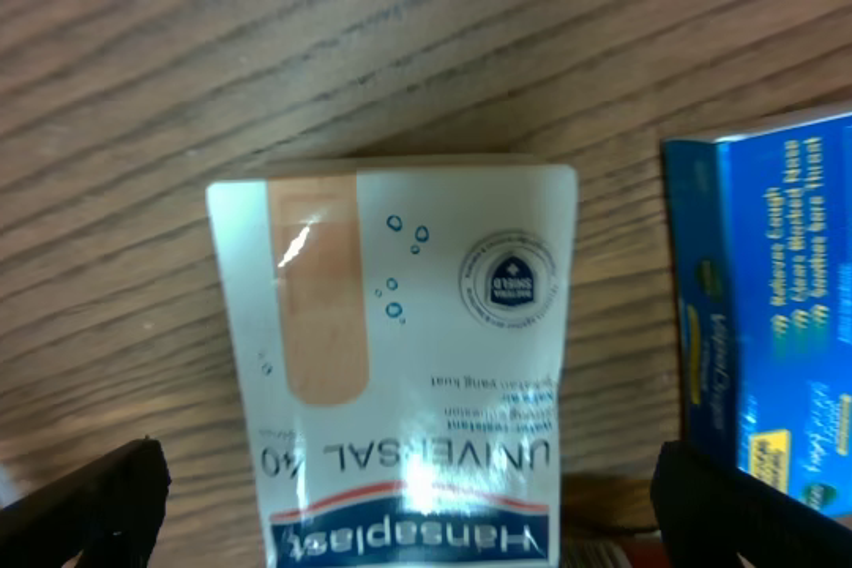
Next target the blue cardboard carton at [791, 204]: what gripper-frame move gets the fingertips there? 90 millimetres to the right, 39 millimetres up and 44 millimetres forward to get there.
